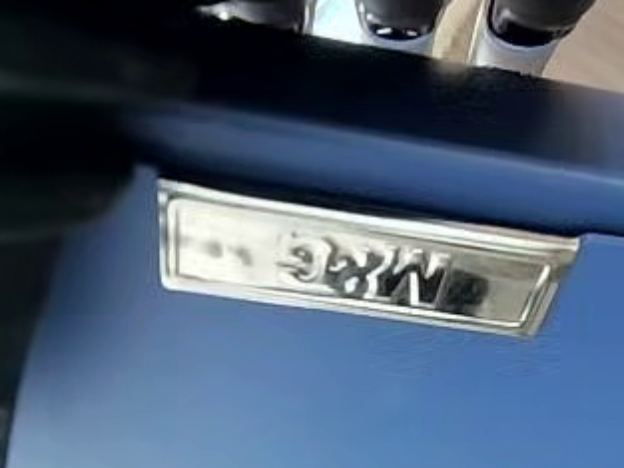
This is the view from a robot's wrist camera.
[INFO] pixel (x=491, y=401) observed depth: 0.094 m
[INFO] pixel (x=461, y=142) range from camera: 0.077 m
[INFO] true distance pixel (x=491, y=401) to pixel (x=461, y=142): 0.041 m
[INFO] pixel (x=266, y=265) depth: 0.082 m
